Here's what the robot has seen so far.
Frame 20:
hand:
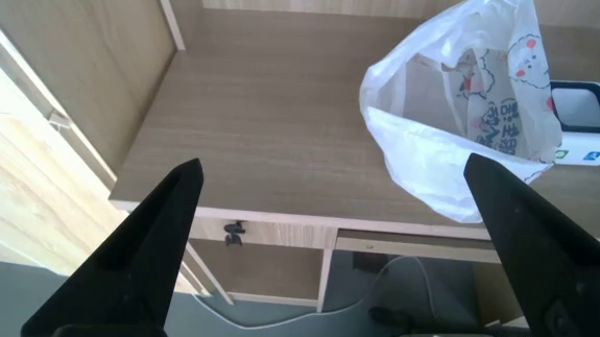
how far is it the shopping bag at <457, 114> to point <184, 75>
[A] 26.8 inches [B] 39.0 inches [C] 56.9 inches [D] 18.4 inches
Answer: [D] 18.4 inches
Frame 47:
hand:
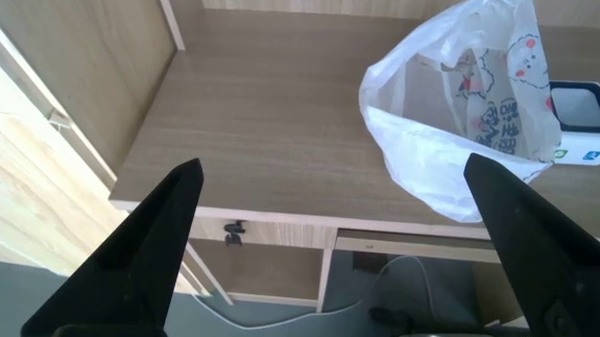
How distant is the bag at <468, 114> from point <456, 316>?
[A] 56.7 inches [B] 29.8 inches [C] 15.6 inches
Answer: [B] 29.8 inches
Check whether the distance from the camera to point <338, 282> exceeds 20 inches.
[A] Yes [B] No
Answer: [A] Yes
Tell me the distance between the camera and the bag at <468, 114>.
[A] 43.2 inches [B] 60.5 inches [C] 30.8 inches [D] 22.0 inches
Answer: [D] 22.0 inches
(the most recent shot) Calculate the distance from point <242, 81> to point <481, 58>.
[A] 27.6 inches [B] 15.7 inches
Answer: [B] 15.7 inches
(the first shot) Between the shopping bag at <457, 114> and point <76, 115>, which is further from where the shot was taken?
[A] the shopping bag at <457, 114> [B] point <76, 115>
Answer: [A] the shopping bag at <457, 114>
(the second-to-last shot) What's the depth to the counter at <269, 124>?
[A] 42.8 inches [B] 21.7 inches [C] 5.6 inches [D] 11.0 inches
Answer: [B] 21.7 inches
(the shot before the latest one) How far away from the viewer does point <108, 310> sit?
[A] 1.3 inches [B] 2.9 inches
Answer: [B] 2.9 inches
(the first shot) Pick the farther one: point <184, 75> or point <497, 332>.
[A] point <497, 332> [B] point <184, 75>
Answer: [A] point <497, 332>
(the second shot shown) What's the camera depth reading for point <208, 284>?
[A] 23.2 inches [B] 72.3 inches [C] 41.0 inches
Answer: [C] 41.0 inches
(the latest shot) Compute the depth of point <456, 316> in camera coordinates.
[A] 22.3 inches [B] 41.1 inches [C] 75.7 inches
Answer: [B] 41.1 inches
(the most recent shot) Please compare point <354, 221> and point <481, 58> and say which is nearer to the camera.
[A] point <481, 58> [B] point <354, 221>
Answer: [B] point <354, 221>
